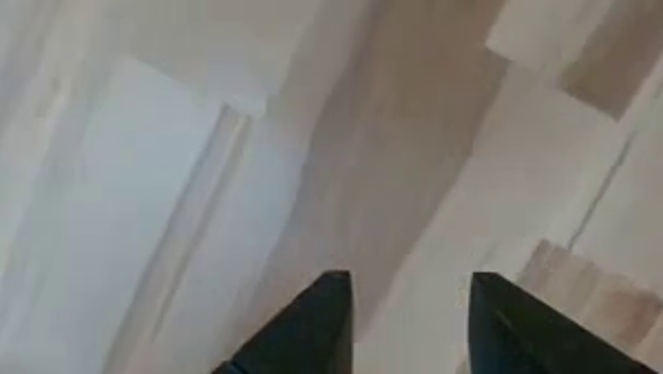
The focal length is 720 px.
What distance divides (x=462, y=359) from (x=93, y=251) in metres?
0.119

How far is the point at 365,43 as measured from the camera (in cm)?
19.7

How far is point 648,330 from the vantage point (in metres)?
0.215

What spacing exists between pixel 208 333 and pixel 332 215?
0.182ft

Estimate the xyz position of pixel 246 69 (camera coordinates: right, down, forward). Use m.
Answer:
(-0.024, -0.033, 0.202)

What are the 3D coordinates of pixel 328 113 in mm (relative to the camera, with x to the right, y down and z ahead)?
(-1, -21, 203)

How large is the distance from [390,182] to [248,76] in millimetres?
50

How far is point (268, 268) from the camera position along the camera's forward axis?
21.8cm

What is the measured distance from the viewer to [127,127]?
20.9 centimetres

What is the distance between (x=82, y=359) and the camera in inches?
9.17

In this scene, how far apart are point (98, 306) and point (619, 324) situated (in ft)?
0.529

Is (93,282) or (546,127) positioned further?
(93,282)

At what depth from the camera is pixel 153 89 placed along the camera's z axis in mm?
206

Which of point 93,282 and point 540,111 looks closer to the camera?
point 540,111

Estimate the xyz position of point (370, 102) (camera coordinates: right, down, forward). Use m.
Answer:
(0.011, -0.024, 0.202)

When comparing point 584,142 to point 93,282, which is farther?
point 93,282

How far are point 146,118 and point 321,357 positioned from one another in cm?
14.8

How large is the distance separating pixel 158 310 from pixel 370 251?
69mm

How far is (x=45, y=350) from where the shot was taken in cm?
23.3

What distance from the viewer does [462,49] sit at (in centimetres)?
19.5

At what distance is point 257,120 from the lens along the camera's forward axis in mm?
206
